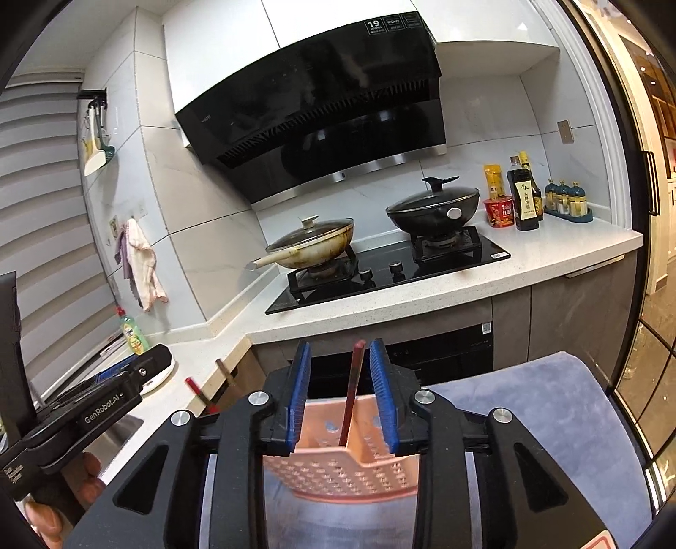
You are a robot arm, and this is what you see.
Is the spot at column 368, row 238 less than 50 cm away from where the picture was taken? Yes or no?
=> No.
Is the spot at column 546, row 169 less than 43 cm away from where the picture was taken? Yes or no?
=> No.
Is the spot at column 230, row 418 less than 12 cm away from where the picture was taken? Yes or no?
=> Yes.
Is the spot at column 303, row 479 less than 18 cm away from where the picture was taken? Yes or no?
=> No.
Is the spot at column 362, row 238 less than 70 cm away from where the picture was taken? Yes or no?
=> No.
Is the spot at column 353, row 420 less than 10 cm away from where the picture was taken? Yes or no?
=> No.
